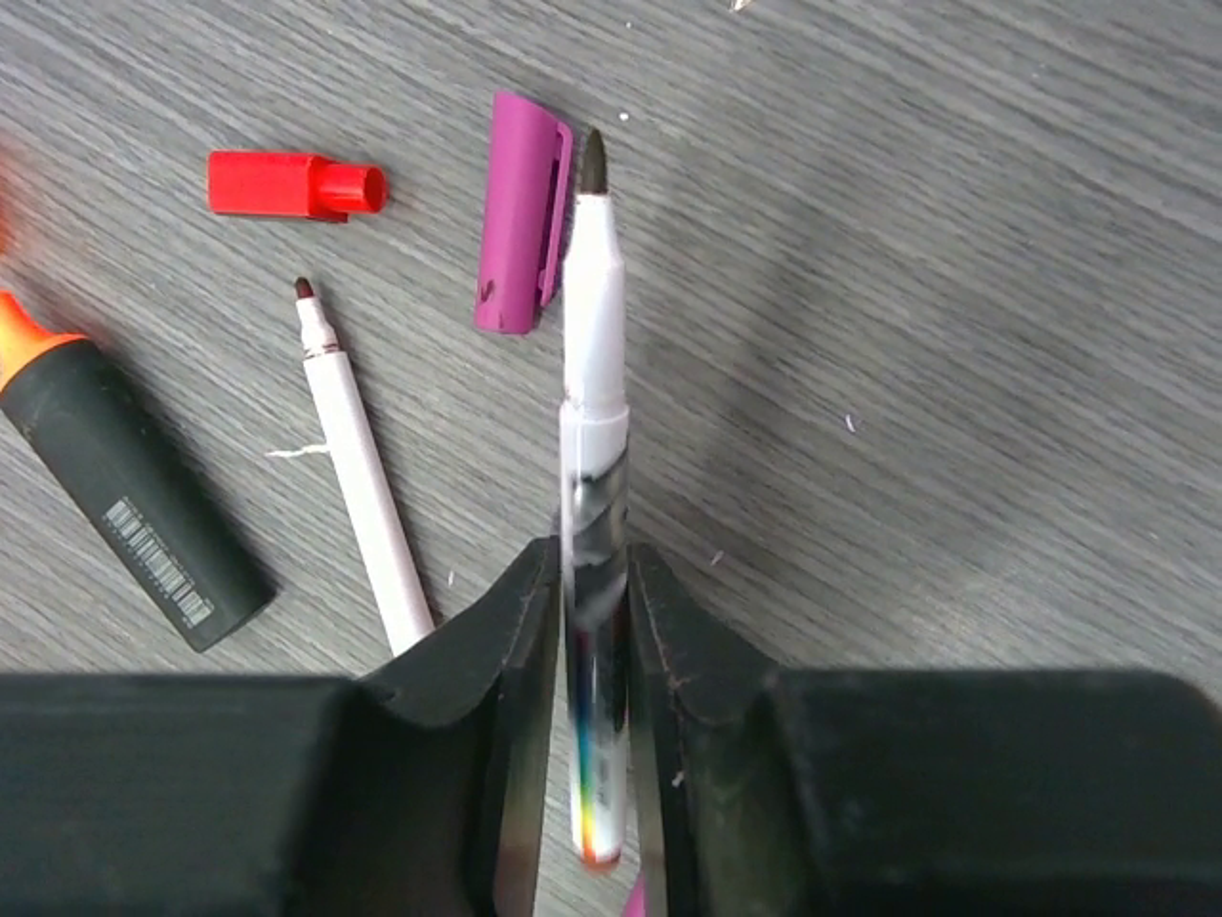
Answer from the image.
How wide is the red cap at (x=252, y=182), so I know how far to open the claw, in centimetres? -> 1.2 cm wide.
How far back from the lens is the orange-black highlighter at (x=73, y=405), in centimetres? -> 16.3 cm or so.
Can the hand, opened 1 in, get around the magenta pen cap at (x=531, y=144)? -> yes
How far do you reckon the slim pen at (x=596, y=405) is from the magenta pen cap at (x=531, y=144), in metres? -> Looks like 0.056 m.
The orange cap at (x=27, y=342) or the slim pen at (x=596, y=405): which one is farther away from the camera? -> The more distant is the orange cap.
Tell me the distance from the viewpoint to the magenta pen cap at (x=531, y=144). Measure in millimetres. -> That's 132 mm.
